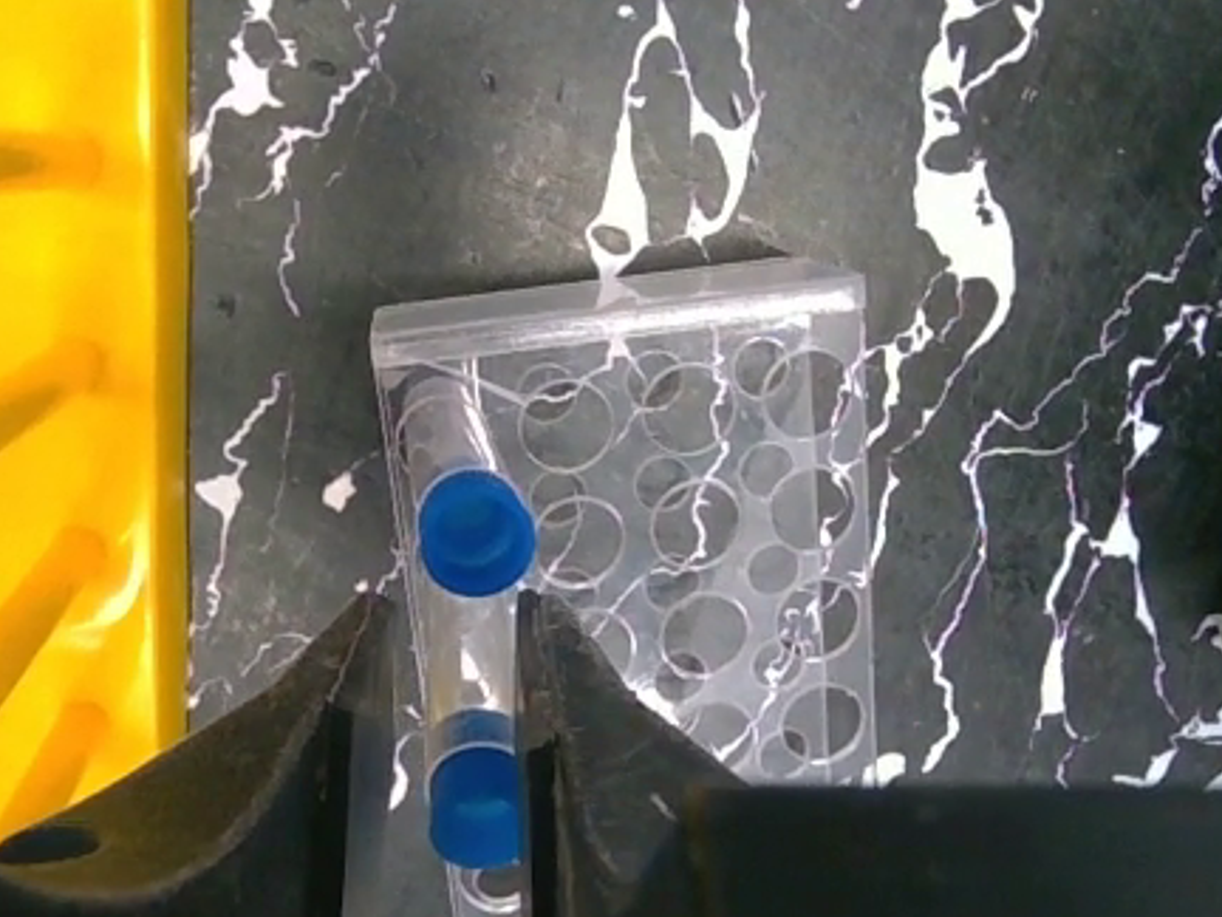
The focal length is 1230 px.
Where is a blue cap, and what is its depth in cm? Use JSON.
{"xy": [473, 516], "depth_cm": 13.5}
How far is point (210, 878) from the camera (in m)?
0.073
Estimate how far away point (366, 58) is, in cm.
20.2
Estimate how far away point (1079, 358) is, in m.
0.227
